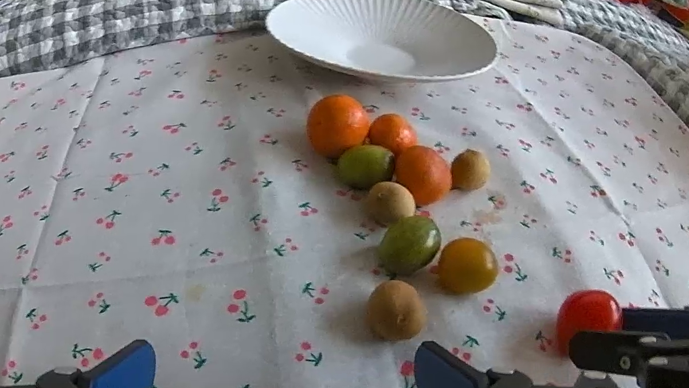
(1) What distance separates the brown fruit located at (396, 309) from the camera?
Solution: Approximately 7.3 in
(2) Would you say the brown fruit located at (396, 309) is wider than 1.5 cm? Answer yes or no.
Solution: Yes
